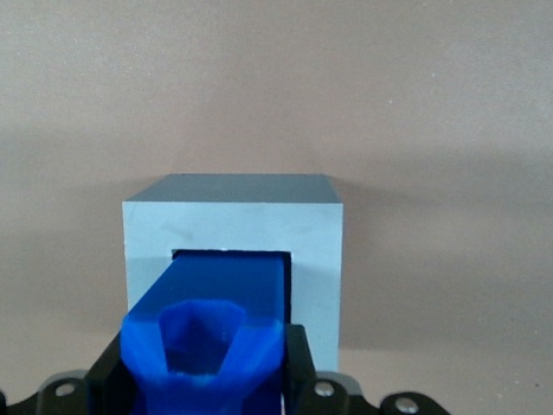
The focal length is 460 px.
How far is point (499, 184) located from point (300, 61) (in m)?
0.130

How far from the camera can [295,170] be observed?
0.258 m

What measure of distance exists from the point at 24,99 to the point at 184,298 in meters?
0.183

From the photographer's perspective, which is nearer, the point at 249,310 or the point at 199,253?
the point at 249,310

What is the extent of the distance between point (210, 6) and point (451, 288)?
210mm

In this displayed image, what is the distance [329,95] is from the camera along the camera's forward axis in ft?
0.816

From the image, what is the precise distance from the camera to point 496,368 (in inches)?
11.23

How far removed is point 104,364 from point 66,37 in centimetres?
19.5

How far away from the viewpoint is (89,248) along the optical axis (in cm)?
26.8

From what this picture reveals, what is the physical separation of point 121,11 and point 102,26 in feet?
0.045

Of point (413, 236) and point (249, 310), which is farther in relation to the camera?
point (413, 236)

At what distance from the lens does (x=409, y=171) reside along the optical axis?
10.18 inches

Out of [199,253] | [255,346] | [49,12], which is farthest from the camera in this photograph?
[49,12]

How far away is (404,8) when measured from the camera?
0.239 metres

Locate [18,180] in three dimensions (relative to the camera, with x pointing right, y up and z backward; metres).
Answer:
(-0.153, 0.016, -0.259)

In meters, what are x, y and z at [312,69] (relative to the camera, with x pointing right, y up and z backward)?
(0.019, 0.075, -0.246)

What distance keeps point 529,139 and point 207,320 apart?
210 millimetres

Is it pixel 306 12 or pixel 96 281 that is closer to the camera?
pixel 306 12

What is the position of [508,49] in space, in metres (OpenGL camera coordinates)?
(0.123, 0.084, -0.244)

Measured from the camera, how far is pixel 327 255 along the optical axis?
184 millimetres

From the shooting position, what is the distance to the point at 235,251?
0.189 meters

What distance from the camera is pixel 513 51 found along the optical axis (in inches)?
9.62

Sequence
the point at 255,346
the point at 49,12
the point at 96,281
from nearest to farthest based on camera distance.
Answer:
the point at 255,346
the point at 49,12
the point at 96,281
